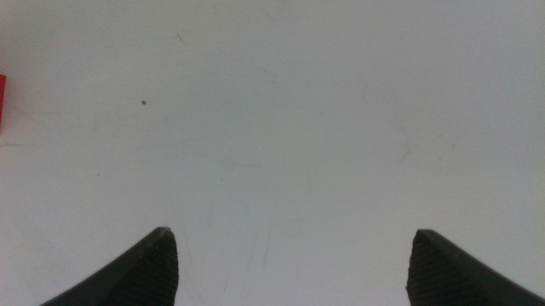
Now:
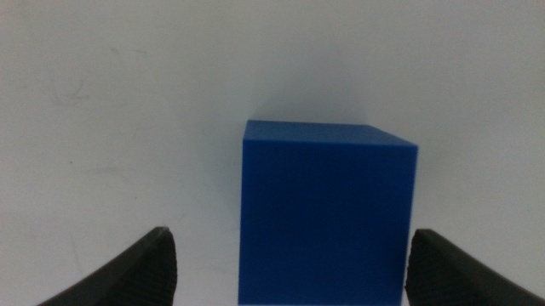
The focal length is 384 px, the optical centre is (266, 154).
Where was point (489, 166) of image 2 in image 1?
out of view
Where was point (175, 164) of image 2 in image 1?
out of view
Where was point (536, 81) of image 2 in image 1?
out of view
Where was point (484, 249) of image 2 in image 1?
out of view
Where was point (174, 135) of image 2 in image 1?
out of view
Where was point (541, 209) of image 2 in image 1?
out of view
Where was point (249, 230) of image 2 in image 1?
out of view
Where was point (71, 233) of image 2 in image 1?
out of view
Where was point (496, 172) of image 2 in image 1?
out of view
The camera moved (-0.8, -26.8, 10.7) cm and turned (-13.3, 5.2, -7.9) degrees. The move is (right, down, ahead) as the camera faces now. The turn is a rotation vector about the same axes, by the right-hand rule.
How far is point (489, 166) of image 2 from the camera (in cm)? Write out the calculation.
Match in image 1: out of view, so can't triangulate
Depth by eye ~ 16.8 cm
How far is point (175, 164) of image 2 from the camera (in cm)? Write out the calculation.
Match in image 1: out of view, so can't triangulate
Depth by eye ~ 16.2 cm
